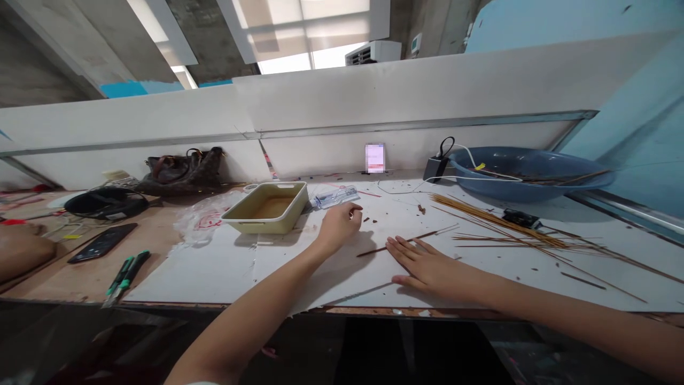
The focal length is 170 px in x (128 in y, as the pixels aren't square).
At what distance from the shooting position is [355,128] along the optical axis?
26.16 inches

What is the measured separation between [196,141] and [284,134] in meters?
0.430

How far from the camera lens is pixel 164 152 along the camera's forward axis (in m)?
0.857

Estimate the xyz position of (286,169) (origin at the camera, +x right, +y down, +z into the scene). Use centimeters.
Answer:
(-26.0, -15.3, 83.5)

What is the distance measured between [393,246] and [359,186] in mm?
386

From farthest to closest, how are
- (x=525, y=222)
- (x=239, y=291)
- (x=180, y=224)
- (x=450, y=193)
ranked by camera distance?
1. (x=450, y=193)
2. (x=180, y=224)
3. (x=525, y=222)
4. (x=239, y=291)

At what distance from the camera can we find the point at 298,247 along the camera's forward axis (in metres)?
0.433

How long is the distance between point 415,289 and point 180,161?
116.3 centimetres

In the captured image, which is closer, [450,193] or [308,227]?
[308,227]

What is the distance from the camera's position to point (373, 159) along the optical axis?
0.757 m

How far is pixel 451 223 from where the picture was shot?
47.4cm

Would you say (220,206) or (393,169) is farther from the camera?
(393,169)

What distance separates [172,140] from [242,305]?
98.0 cm

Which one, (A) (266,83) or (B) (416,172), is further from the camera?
(B) (416,172)

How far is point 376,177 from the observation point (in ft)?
2.586

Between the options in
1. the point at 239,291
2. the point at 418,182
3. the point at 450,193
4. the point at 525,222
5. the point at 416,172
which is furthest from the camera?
the point at 416,172

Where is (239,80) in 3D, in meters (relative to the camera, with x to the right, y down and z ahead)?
(-0.336, -0.505, 0.563)

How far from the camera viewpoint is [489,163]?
70.1 cm

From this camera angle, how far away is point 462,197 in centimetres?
59.8

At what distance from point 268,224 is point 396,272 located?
1.122 ft

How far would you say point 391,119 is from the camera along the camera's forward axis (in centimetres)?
63.5

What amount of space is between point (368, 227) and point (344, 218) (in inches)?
6.19

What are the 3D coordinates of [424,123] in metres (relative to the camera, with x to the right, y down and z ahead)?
(0.335, -0.355, 0.644)
